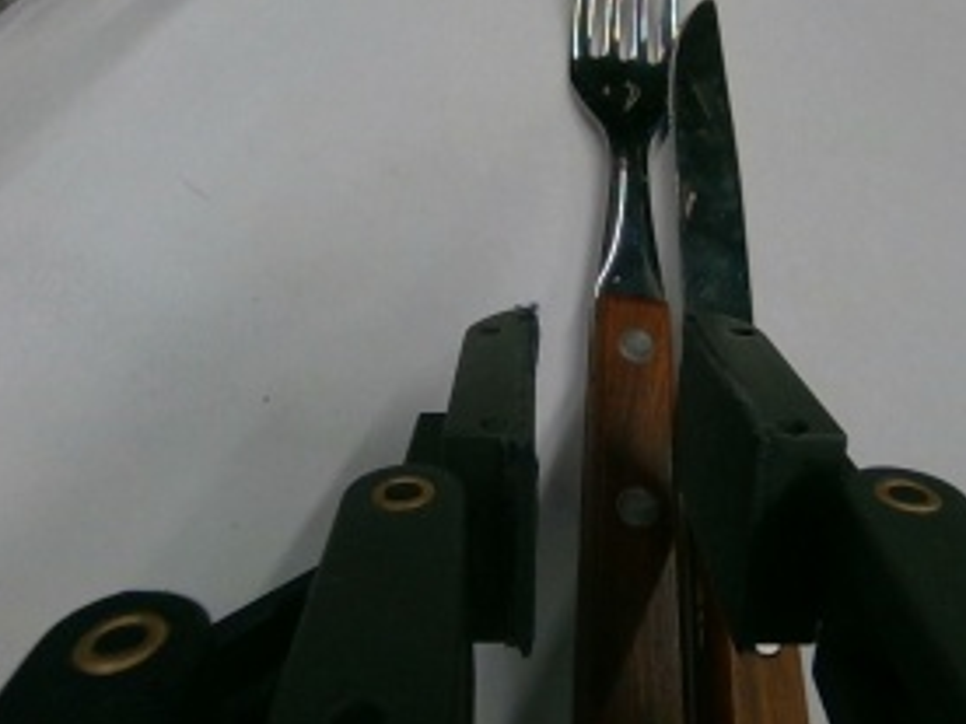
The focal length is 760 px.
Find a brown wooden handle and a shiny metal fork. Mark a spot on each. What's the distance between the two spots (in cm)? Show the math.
Brown wooden handle: at (628, 645), depth ≈ 8.6 cm
Shiny metal fork: at (621, 15), depth ≈ 17.8 cm
Difference across the image ≈ 11.0 cm
Depth difference = 17.8 − 8.6 = 9.2 cm
Distance = √(difference across the image² + depth difference²) = √(11.0² + 9.2²) = 14.3 cm
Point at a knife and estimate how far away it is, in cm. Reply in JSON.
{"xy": [747, 683], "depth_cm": 8.4}
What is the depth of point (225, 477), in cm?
12.0
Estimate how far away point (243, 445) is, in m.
0.122
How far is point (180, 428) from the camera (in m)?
0.123
